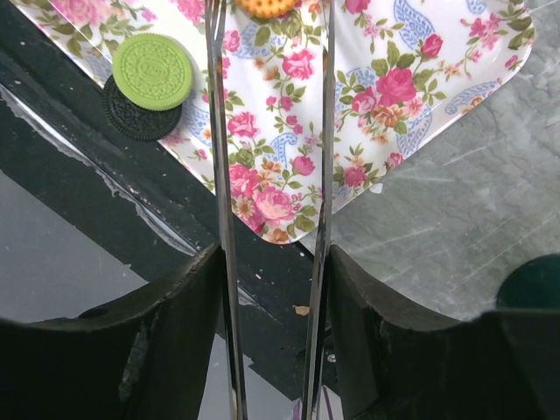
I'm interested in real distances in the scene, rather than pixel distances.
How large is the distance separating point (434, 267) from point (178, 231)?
211 millimetres

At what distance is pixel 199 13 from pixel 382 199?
0.574ft

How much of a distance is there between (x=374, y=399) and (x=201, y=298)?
6.0 cm

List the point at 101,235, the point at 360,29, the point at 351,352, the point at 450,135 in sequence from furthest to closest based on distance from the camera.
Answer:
the point at 101,235 → the point at 450,135 → the point at 360,29 → the point at 351,352

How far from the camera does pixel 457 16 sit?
20.4cm

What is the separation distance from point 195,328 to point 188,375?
0.013 meters

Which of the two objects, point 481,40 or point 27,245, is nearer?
point 481,40

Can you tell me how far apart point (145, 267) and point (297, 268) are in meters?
0.125

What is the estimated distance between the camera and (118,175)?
0.824ft

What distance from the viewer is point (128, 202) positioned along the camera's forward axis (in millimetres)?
257

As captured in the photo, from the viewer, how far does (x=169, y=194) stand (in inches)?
10.16

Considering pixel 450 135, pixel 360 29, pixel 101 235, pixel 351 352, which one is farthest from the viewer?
pixel 101 235

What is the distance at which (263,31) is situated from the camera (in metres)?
0.208

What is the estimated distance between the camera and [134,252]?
0.276m

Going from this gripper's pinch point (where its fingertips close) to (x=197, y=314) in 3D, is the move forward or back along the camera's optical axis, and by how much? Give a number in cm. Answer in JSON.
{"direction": "back", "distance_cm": 4.6}

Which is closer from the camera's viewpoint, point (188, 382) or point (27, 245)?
point (188, 382)

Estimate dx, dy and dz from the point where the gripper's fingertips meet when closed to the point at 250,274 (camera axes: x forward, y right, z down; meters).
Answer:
(0.138, -0.025, 0.036)

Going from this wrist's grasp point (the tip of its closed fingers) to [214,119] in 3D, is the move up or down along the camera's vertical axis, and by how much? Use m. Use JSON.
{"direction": "up", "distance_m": 0.077}

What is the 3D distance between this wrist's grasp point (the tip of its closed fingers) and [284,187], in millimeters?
108

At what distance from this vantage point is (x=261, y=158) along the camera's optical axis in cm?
24.3

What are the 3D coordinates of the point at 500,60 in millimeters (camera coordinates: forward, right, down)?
(210, 132, -91)

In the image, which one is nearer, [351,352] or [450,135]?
[351,352]

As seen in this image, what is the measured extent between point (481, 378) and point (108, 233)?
0.930 ft

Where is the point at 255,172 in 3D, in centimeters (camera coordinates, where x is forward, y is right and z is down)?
(24.8, -2.2, -2.6)

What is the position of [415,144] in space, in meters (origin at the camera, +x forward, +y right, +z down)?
(0.225, 0.084, -0.042)

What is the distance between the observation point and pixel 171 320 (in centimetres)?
8.2

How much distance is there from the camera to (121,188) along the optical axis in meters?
0.254
